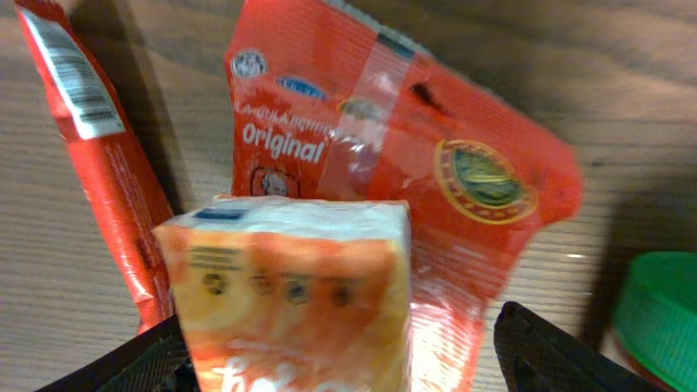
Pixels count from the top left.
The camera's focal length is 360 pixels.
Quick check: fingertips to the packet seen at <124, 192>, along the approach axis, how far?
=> 2.6 centimetres
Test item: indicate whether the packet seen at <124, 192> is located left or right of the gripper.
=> Left
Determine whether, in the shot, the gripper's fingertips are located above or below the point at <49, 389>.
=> Above
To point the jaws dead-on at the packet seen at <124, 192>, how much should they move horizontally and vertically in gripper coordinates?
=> Left 6.8 centimetres / up 2.6 centimetres
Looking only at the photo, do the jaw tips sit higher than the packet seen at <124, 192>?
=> No
